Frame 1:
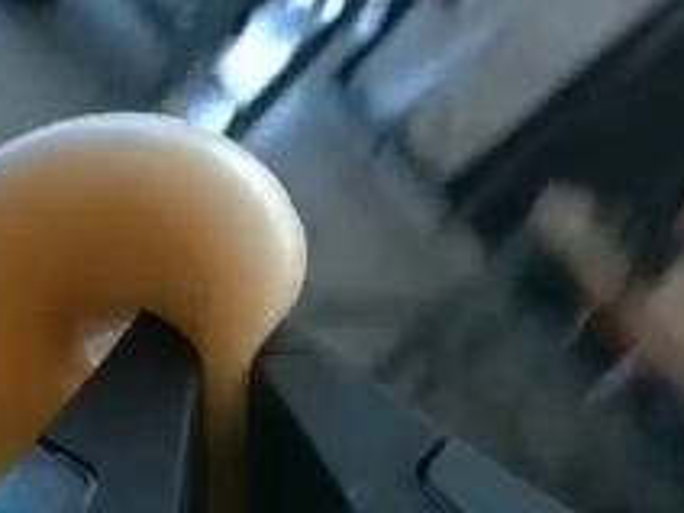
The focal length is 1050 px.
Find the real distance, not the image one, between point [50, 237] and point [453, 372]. 3.23 meters.
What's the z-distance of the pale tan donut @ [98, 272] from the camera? 0.10 meters.
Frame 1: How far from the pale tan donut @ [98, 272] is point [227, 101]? 3.99 meters.
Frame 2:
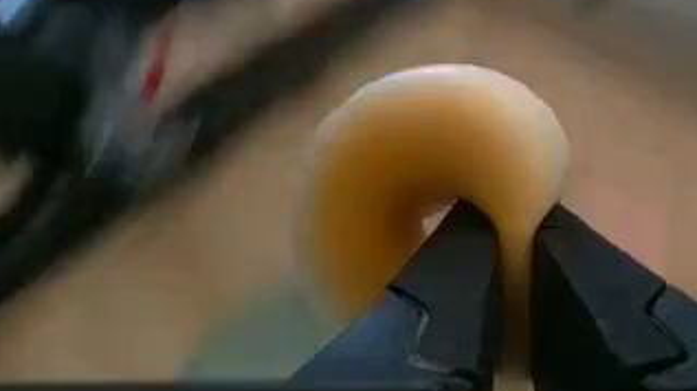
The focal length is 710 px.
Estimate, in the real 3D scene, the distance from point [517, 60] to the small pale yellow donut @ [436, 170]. 0.43 meters.
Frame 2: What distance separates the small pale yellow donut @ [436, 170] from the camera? 0.10 meters.
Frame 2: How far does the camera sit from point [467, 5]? 0.56 meters.
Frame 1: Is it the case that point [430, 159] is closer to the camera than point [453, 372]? No.
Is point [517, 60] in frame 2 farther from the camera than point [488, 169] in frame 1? No.
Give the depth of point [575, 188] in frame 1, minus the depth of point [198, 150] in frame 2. 3.02 meters.
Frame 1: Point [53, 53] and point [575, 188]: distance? 1.84 meters.
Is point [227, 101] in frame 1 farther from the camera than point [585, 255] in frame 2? Yes.
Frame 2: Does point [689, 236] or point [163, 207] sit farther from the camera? Point [163, 207].
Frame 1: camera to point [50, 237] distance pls 0.10 meters.
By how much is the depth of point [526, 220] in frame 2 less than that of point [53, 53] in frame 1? 3.56 meters.
